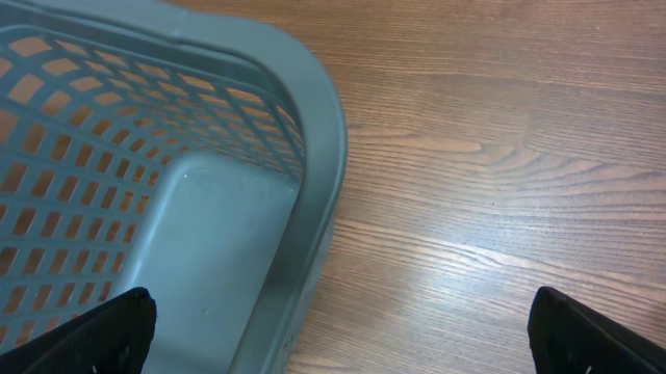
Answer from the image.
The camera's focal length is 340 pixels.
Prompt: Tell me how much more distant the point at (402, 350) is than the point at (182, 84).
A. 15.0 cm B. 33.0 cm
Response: A

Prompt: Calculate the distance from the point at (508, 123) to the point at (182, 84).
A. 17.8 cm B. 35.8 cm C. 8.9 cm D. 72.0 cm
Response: B

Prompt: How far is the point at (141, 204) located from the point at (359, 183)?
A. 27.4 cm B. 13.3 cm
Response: A

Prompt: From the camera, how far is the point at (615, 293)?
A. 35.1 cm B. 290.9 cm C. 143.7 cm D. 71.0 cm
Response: A

